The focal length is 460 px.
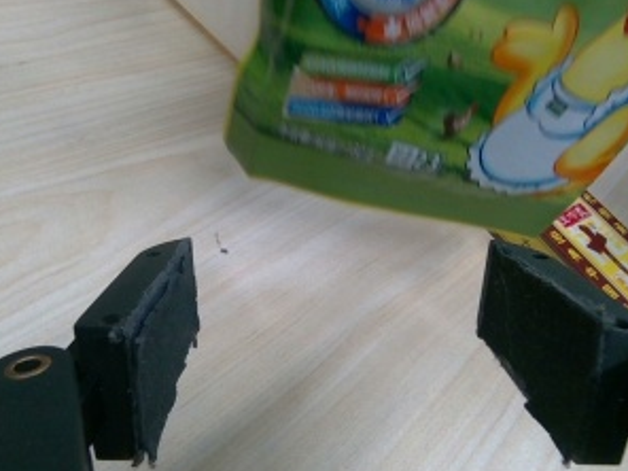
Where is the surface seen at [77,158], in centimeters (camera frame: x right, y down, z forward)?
(-10.2, -3.3, 19.5)

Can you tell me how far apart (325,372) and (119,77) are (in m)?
0.179

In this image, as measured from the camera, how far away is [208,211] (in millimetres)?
200

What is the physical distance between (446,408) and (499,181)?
88mm

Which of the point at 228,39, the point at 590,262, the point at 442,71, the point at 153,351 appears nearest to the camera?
the point at 153,351

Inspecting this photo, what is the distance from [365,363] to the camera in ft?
0.585

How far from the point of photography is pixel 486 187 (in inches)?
6.57

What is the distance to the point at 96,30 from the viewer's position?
0.250 metres

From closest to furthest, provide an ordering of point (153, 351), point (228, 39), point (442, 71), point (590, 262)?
point (153, 351) → point (442, 71) → point (590, 262) → point (228, 39)

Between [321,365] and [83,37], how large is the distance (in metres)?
0.213

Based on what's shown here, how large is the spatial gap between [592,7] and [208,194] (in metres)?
0.152

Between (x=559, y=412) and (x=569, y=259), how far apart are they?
0.156 m

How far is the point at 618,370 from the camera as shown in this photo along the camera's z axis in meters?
0.070

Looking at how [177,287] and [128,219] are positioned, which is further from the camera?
[128,219]

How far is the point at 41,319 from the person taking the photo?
15.0 cm

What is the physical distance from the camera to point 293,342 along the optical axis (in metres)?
0.174

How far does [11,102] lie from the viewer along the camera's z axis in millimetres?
202

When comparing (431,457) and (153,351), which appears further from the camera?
(431,457)

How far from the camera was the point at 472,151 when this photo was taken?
15.8 centimetres

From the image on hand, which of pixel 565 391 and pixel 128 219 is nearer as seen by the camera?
pixel 565 391

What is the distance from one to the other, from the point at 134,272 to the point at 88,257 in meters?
0.100

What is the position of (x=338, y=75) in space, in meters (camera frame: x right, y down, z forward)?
(0.007, -0.049, 0.141)

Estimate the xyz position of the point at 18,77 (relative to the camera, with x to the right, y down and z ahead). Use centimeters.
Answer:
(-14.0, -7.5, 21.3)
